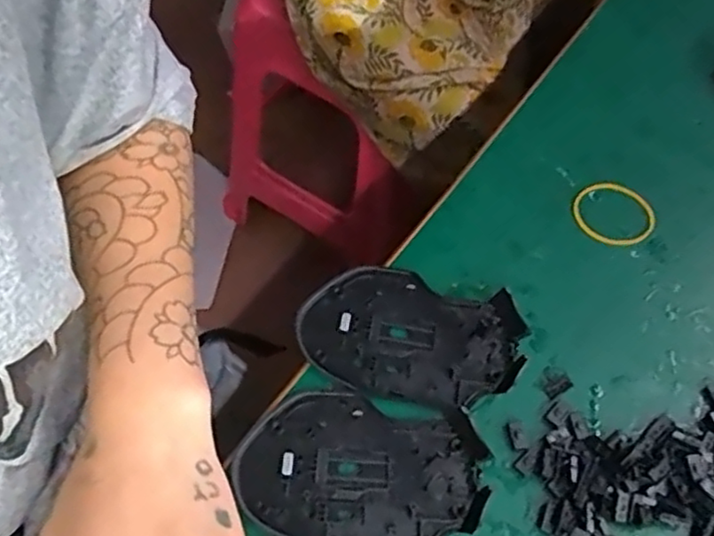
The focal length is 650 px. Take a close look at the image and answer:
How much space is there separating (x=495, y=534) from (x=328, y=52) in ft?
1.892

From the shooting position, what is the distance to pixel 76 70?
0.280m

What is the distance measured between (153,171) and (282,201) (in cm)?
76.4

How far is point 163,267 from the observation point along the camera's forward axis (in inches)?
13.27

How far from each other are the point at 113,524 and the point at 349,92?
608mm

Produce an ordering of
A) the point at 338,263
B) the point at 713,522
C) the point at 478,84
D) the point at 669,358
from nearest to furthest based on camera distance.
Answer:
the point at 713,522, the point at 669,358, the point at 478,84, the point at 338,263

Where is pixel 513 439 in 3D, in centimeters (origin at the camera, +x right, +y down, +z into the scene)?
(7.8, 8.5, 31.8)

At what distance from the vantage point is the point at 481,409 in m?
0.327

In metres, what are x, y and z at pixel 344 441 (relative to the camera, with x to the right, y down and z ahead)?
(-0.006, 0.084, 0.314)

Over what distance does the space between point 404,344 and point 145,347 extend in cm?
12.9

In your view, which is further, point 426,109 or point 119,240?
point 426,109

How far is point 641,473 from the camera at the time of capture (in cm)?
30.1

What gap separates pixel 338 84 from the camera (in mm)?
777

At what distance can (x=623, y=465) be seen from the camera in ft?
1.000

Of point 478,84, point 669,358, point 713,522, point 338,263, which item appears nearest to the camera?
point 713,522

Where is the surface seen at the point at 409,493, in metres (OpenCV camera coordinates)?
(0.025, 0.107, 0.303)

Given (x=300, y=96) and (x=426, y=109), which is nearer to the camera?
(x=426, y=109)

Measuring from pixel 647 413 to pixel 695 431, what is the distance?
0.024m

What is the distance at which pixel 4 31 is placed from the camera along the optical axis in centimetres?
20.9

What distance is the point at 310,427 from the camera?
319 millimetres

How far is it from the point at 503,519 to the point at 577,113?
321 millimetres

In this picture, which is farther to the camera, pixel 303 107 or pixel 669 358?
pixel 303 107

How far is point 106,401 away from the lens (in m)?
0.287
